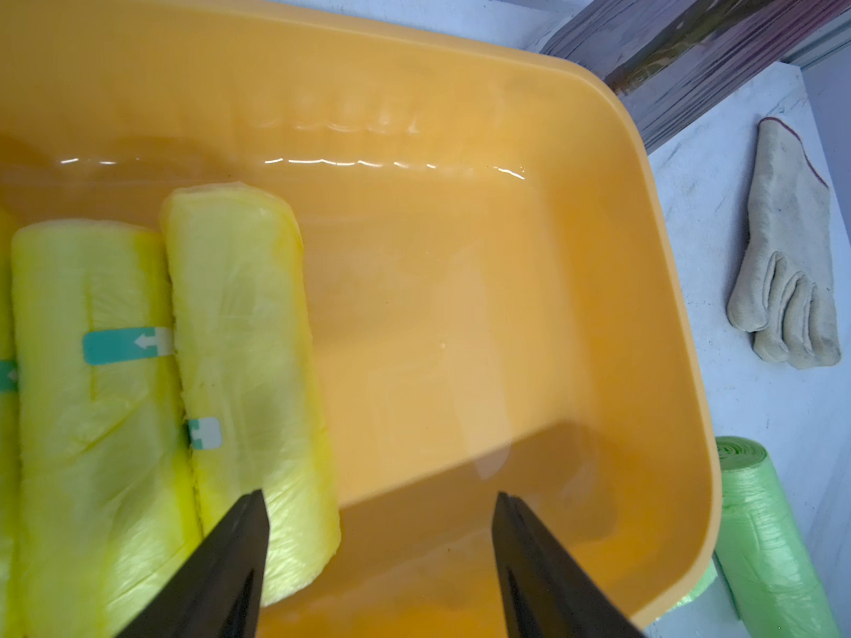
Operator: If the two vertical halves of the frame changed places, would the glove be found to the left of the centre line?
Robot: yes
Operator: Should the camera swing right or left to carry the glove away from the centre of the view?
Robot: left
